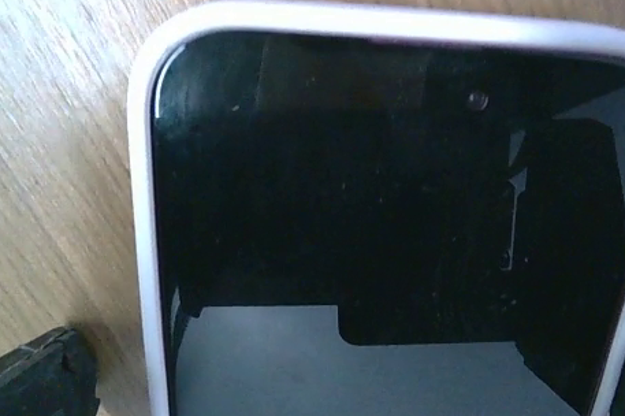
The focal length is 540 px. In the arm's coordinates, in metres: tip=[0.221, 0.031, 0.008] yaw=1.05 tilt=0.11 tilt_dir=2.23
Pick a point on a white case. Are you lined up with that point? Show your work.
White case: pixel (410, 293)
Spot straight below the gripper: (346, 354)
Error right in the picture ≈ 0.009 m
Error up in the picture ≈ 0.018 m
Picture right, in the arm's axes = (cos(yaw), sin(yaw)) = (cos(1.05), sin(1.05)) = (0.498, 0.867)
Picture up, in the arm's axes = (-sin(yaw), cos(yaw)) = (-0.867, 0.498)
Move = error right × picture right + error up × picture up = 0.009 × (0.498, 0.867) + 0.018 × (-0.867, 0.498) = (-0.011, 0.017) m
Goal = tip + move = (0.221, 0.031) + (-0.011, 0.017) = (0.210, 0.048) m
Distance to move = √((-0.011)² + 0.017²) = 0.02025 m
Lined up (within 0.02 m)? 0.02025 ≥ 0.02, so no
